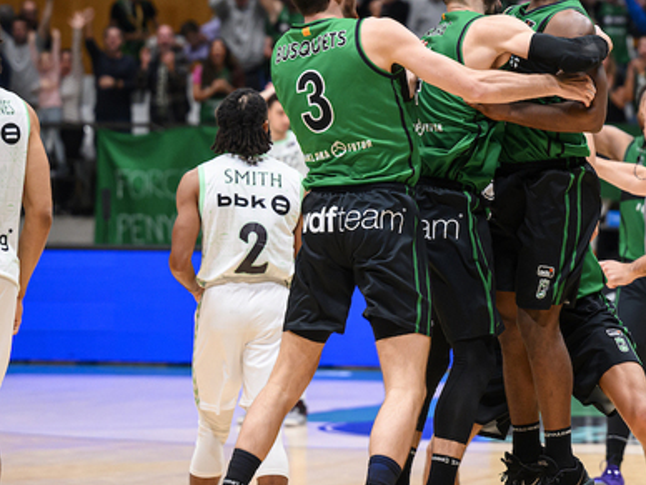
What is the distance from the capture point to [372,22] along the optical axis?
11.9 m

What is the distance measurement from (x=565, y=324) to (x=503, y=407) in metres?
1.43

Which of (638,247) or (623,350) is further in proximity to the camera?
(638,247)

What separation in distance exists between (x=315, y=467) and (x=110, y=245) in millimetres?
13845

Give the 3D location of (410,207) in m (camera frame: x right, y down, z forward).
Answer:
(0.34, -0.13, 12.08)

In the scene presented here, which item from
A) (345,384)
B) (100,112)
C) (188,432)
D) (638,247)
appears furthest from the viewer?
(100,112)

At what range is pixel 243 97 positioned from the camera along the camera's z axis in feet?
49.1

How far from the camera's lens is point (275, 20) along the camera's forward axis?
3945cm

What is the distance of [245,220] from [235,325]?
0.58 meters

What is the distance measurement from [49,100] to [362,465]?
61.6ft

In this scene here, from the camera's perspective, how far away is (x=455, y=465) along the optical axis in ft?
40.6

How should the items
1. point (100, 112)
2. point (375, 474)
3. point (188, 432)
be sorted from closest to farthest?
1. point (375, 474)
2. point (188, 432)
3. point (100, 112)

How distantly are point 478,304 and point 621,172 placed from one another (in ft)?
16.3

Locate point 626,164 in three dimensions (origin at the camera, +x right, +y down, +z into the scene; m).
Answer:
(1.69, -0.44, 17.52)

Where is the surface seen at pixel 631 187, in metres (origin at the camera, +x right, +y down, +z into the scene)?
(1.68, -0.30, 17.05)

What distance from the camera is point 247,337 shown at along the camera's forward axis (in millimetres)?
14577

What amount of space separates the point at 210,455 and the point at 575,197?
2552mm

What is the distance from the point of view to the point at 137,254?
113 feet

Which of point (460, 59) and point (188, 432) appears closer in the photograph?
point (460, 59)

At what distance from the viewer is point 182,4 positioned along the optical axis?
4553 cm

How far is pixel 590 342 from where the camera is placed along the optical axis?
13229mm

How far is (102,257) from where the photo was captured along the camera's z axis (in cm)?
3455
